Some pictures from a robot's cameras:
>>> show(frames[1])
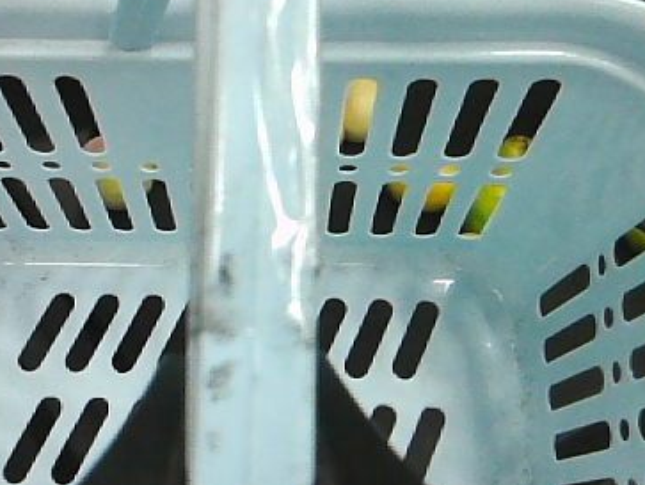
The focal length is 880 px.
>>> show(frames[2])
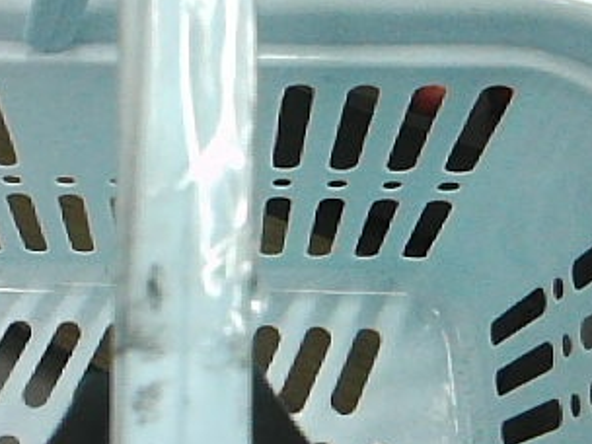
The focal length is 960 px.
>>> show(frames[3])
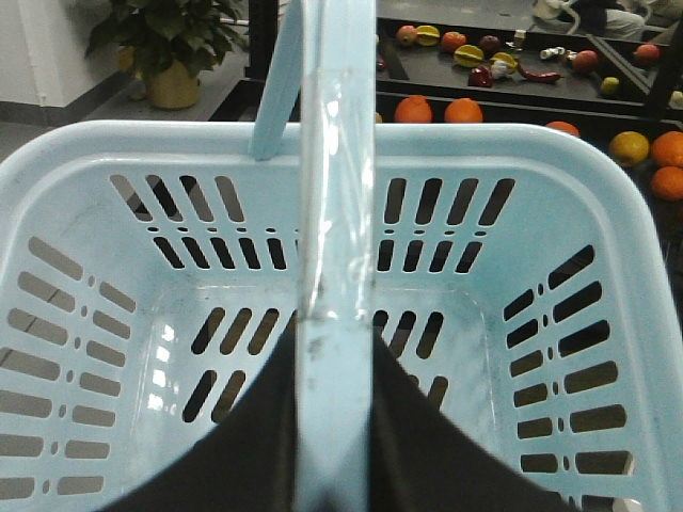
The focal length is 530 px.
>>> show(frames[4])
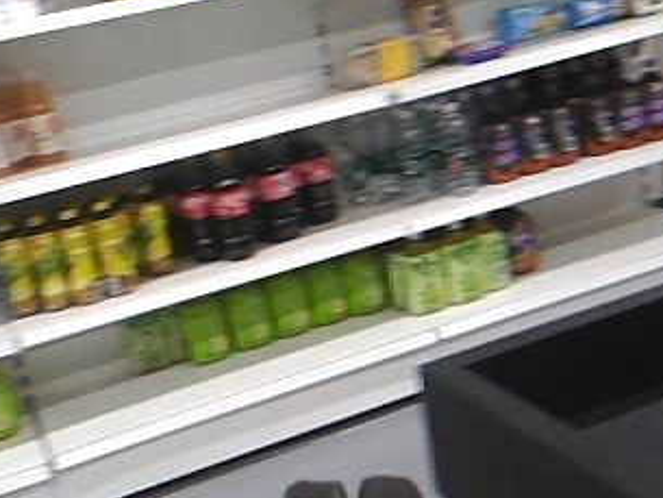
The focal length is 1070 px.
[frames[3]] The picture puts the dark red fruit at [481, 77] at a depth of 1607 mm.
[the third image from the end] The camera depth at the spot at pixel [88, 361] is 336 mm.
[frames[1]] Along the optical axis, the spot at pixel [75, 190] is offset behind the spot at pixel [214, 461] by 223 mm.
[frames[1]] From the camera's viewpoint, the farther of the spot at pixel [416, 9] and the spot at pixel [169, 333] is the spot at pixel [169, 333].
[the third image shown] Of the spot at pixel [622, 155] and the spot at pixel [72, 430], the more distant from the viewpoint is the spot at pixel [622, 155].
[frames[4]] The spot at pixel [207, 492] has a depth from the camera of 2295 mm.
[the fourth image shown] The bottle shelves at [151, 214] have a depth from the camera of 2387 mm.
